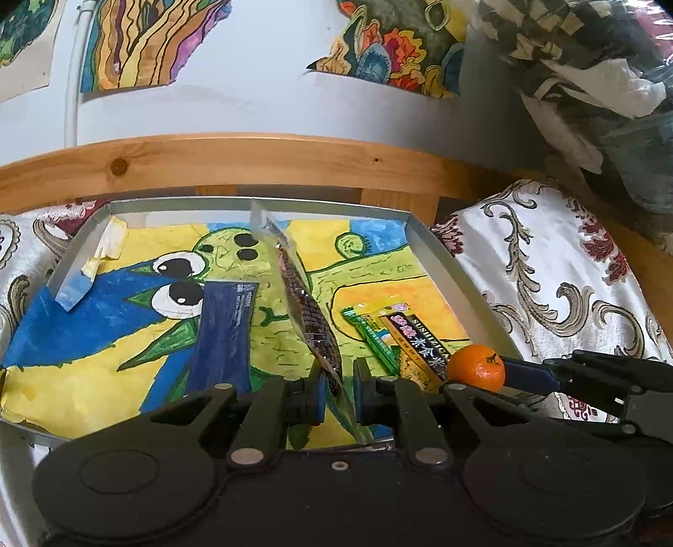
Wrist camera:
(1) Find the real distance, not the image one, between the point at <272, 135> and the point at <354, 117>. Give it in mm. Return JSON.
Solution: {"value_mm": 136}
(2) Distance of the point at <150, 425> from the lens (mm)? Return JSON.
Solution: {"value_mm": 64}
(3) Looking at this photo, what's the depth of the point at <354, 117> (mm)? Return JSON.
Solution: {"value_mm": 371}
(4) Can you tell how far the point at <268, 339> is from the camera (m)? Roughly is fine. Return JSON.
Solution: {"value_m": 0.22}
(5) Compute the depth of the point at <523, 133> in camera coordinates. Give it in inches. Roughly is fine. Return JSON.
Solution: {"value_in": 18}
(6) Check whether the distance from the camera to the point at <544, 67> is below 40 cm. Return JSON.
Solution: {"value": true}
